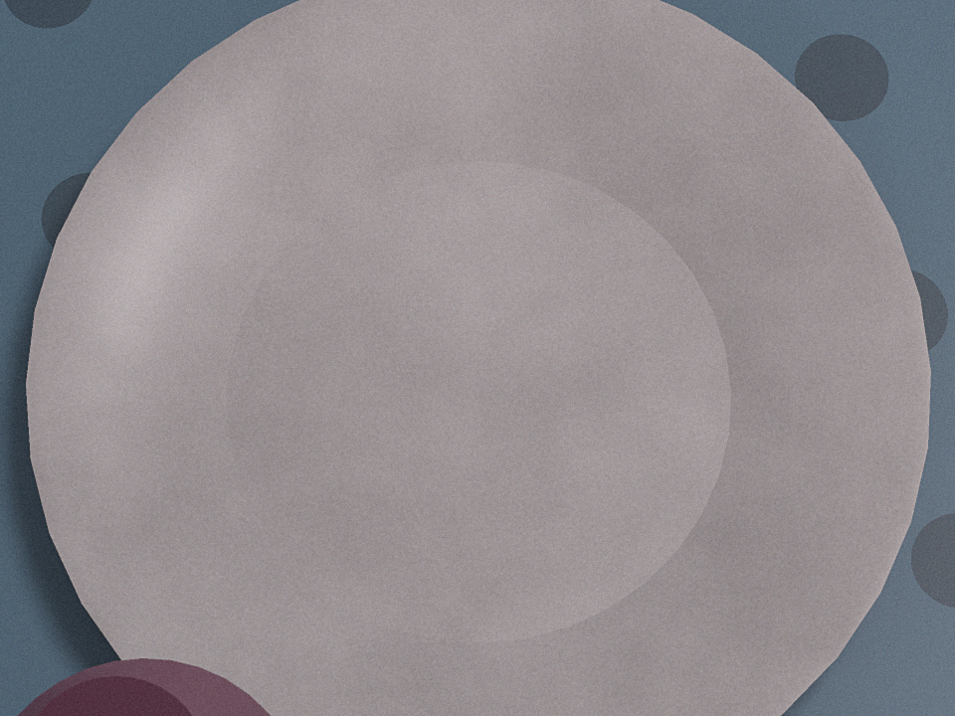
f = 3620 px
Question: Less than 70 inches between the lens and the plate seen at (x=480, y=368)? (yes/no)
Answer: Yes

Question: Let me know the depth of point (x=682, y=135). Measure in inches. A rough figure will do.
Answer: 30

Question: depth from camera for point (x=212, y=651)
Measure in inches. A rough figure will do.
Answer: 28

